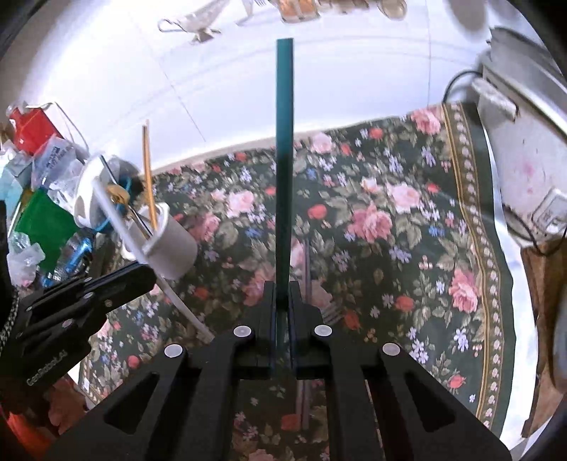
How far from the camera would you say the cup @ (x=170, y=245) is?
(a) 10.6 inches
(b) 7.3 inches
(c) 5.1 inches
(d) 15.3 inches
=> (a)
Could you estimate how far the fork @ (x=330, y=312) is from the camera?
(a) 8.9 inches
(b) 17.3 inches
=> (a)
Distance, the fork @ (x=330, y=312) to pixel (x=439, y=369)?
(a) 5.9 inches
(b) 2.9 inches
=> (a)
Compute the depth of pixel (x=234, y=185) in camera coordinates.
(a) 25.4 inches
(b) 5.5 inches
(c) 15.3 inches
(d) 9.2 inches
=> (c)
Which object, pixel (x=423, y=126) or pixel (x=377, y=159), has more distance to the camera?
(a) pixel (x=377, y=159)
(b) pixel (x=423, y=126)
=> (a)
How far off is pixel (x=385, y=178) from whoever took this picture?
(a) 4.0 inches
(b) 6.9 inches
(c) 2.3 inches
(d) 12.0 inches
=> (d)
